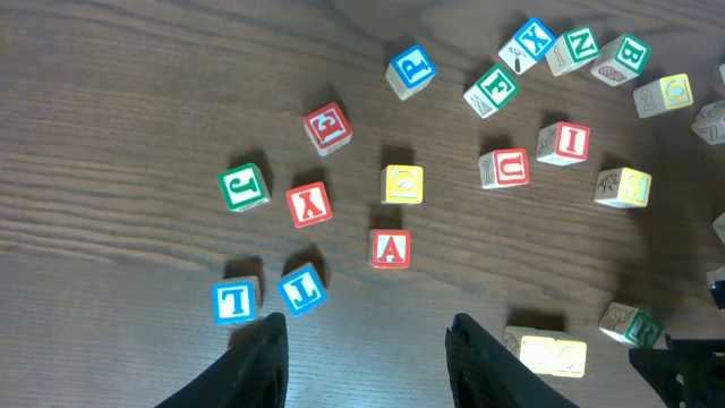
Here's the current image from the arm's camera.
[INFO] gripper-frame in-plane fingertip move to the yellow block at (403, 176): Right: 3.2 cm, then down: 4.0 cm.
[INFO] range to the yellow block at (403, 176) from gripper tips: 21.6 cm.
